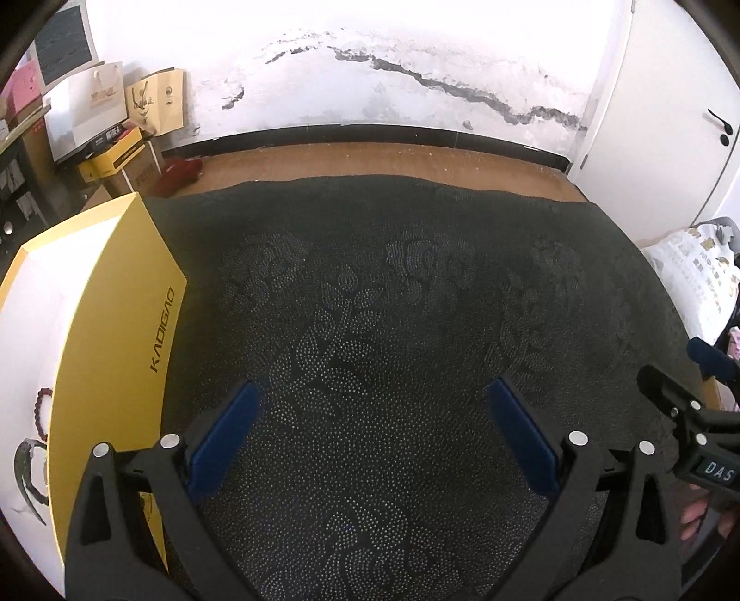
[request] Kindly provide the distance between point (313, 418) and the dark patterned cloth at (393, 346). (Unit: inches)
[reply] 3.1 in
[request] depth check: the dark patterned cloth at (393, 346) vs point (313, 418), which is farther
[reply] The dark patterned cloth at (393, 346)
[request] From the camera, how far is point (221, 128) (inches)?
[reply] 45.0 in
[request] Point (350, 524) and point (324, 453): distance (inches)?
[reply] 2.1 in
